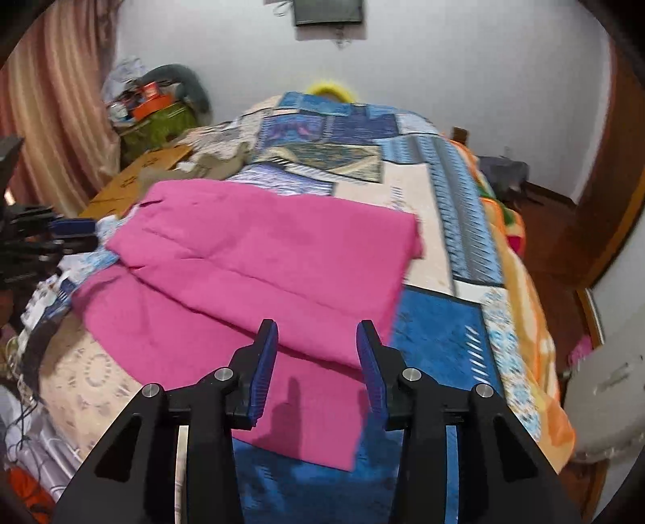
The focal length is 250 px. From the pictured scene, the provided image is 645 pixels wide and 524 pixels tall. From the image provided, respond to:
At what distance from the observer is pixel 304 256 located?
236mm

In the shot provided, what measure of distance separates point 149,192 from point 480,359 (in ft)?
1.41

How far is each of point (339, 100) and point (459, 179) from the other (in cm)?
127.0

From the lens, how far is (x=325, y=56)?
1089 millimetres

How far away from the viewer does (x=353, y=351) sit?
6.64 inches

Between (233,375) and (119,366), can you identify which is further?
(119,366)

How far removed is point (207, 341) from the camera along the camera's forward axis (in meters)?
0.17

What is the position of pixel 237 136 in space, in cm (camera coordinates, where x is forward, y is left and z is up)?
(66.7, 23.9, 40.2)

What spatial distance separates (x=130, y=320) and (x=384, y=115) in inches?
28.72

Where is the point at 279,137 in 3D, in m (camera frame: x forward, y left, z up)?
(0.642, 0.100, 0.371)

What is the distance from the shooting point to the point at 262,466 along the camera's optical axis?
0.11m

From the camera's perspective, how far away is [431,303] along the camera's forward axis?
0.773ft

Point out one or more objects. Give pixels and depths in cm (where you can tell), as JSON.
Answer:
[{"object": "pink pants", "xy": [250, 266], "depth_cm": 22.2}, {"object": "striped curtain", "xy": [53, 101]}]

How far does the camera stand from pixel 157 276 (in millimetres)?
192

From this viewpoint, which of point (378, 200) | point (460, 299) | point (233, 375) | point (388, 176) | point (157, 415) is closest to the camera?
point (157, 415)

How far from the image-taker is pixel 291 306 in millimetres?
194

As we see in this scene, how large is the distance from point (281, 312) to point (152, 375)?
11.0 centimetres

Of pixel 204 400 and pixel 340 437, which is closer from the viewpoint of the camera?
pixel 204 400
